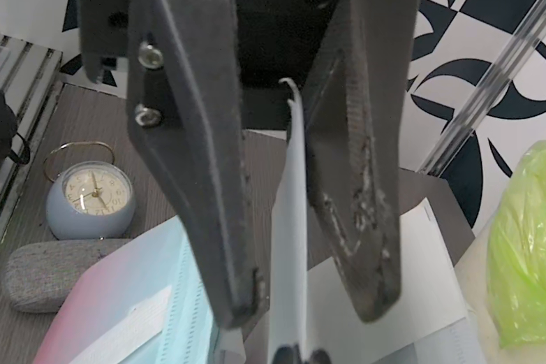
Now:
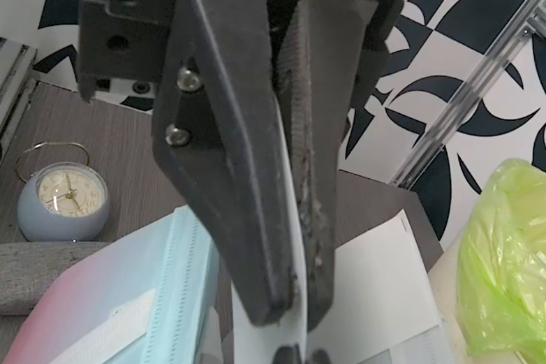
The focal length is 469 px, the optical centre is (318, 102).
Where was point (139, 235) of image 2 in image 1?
[157, 232]
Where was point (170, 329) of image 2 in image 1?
[185, 326]
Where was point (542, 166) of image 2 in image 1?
out of view
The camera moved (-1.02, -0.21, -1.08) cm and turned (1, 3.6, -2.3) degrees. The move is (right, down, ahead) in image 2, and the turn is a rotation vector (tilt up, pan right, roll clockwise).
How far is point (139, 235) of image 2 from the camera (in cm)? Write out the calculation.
Same point in image 1: (157, 232)
Lens distortion: small, but non-square pixels can throw off triangulation
Estimated depth ≈ 30.4 cm
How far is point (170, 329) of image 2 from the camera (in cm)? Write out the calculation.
Same point in image 1: (185, 326)
Lens distortion: small, but non-square pixels can throw off triangulation
Estimated depth ≈ 24.6 cm
